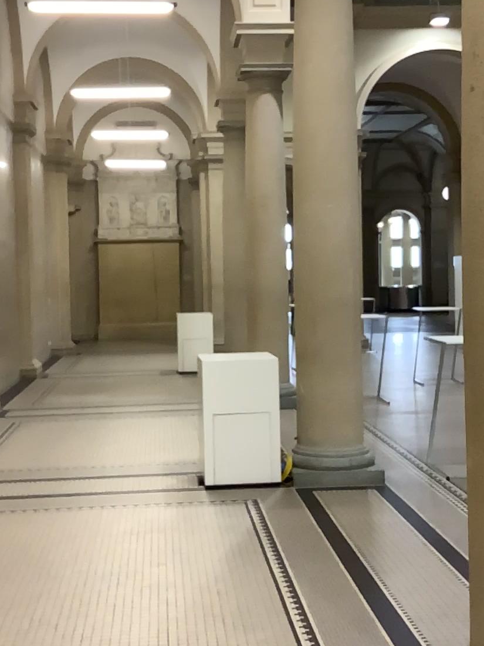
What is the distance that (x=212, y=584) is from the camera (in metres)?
4.98

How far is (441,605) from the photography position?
15.0 ft

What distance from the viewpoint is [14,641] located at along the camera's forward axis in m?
4.35

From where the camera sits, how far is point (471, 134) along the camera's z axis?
328cm

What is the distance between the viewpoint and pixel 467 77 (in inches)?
130

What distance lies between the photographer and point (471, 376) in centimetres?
334

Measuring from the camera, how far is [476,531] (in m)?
3.34

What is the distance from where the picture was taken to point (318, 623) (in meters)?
4.42

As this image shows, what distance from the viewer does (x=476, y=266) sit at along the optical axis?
3.31 meters
